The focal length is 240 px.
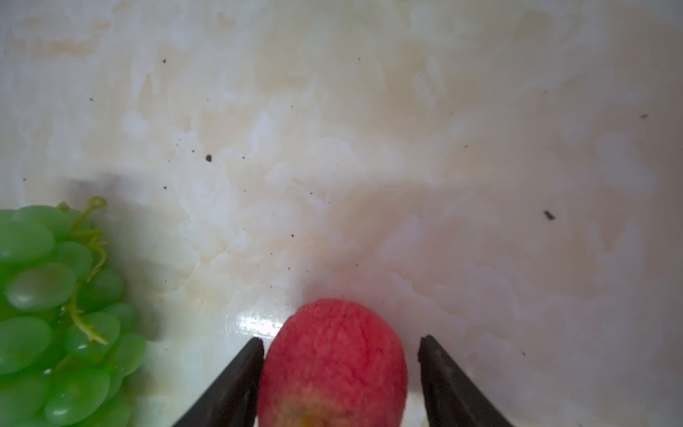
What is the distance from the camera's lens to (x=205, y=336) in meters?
0.126

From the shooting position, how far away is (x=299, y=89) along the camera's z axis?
0.114m

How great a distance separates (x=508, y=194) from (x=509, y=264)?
27mm

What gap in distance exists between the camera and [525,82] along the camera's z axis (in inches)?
3.79

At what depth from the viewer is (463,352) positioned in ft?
0.336

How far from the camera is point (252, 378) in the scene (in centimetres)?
8.6

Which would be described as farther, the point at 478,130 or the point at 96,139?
the point at 96,139

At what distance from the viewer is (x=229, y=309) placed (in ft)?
0.404

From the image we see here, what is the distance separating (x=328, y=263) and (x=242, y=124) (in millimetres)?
77

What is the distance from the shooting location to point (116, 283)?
0.419ft

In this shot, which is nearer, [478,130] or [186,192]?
[478,130]

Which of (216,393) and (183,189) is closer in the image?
(216,393)

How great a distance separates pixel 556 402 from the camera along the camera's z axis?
3.78 inches

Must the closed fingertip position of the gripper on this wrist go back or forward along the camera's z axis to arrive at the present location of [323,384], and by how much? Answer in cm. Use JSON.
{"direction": "back", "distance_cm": 2.6}

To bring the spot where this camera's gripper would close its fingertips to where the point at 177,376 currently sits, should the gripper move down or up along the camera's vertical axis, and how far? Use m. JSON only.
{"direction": "down", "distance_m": 0.033}

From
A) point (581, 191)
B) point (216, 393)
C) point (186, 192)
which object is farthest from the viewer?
point (186, 192)

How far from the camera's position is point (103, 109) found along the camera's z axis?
13.6cm

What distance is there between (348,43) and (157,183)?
0.120 meters

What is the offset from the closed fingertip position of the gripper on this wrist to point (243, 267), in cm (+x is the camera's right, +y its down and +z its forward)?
(-4.7, -2.5, 2.7)

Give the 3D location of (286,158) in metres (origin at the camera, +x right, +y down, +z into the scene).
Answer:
(-0.025, -0.025, 0.116)

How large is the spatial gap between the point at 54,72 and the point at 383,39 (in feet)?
0.631

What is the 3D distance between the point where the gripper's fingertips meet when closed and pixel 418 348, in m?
0.039

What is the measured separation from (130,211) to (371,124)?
0.139 meters

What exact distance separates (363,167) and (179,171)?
0.322 ft

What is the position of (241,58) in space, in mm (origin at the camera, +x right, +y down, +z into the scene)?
(-49, -72, 119)

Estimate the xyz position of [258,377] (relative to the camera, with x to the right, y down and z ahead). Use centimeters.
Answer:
(-3.1, 5.8, 9.0)

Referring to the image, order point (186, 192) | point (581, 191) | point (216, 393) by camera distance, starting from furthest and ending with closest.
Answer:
point (186, 192) > point (581, 191) > point (216, 393)
